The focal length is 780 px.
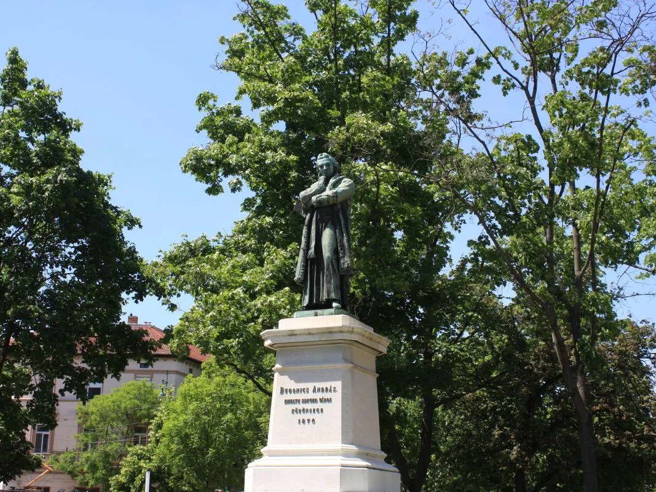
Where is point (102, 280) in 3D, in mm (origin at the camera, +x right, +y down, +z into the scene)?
(-6571, 994, 22581)

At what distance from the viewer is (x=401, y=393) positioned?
61.1 ft

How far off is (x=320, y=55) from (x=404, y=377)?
8835 millimetres

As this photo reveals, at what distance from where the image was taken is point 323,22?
20828 mm

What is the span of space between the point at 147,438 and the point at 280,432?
141 ft

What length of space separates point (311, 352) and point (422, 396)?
1081 cm

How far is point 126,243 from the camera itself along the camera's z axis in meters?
24.4

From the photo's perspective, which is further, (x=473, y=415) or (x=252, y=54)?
(x=473, y=415)

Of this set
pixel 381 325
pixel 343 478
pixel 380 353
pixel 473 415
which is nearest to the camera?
pixel 343 478

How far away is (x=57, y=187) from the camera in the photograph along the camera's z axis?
21.0 m

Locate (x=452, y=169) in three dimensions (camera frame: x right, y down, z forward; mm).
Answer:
(2858, -1753, 17794)

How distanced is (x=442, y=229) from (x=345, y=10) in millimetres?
6424

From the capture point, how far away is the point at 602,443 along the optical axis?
78.1ft

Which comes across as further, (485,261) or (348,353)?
(485,261)

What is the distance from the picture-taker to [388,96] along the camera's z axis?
2034cm

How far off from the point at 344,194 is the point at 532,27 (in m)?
10.6

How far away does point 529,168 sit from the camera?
66.3 feet

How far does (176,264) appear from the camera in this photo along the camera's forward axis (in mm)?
20998

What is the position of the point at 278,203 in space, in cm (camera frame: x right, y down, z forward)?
(-124, -108, 1959)

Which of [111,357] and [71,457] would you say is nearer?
[111,357]

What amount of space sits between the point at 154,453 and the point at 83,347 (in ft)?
64.7

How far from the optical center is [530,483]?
2847 cm

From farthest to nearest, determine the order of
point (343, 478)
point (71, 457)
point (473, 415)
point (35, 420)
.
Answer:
point (71, 457) → point (473, 415) → point (35, 420) → point (343, 478)
